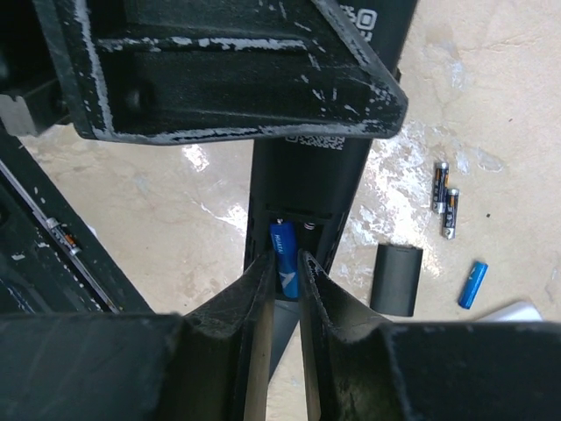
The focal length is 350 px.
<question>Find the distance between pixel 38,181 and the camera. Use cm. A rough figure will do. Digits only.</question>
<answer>33</answer>
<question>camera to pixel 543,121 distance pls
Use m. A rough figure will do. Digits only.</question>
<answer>0.28</answer>
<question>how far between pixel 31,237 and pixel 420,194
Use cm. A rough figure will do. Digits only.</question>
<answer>36</answer>
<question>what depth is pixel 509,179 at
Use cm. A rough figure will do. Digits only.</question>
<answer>29</answer>
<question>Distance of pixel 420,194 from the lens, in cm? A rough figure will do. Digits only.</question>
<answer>30</answer>
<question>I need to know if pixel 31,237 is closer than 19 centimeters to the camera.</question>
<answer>no</answer>
